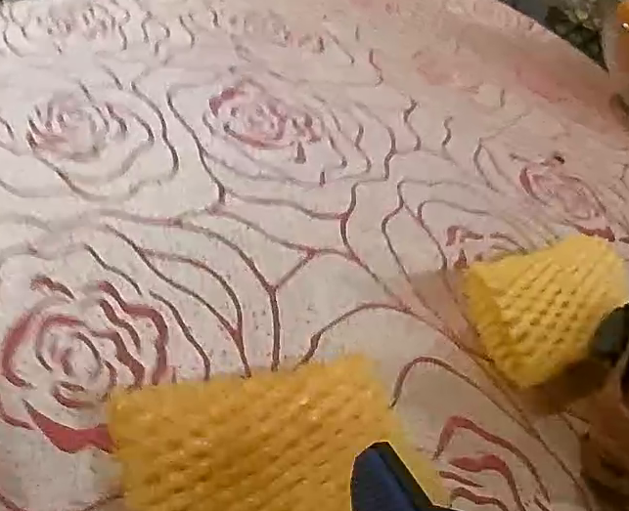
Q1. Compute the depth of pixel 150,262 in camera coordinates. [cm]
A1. approximately 21.4 cm

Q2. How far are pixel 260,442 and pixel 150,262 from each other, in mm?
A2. approximately 95 mm

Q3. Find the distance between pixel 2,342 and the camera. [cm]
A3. approximately 17.2 cm

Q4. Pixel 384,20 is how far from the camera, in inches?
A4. approximately 18.5 in

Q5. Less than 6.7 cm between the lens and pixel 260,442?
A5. no

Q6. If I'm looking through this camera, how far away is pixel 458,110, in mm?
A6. approximately 361 mm

